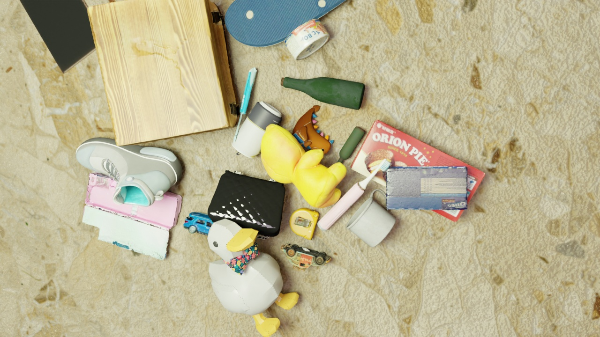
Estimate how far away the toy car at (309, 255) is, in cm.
94.0
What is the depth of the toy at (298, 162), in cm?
87.8
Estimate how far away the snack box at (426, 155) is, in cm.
86.9
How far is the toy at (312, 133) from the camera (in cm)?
91.4
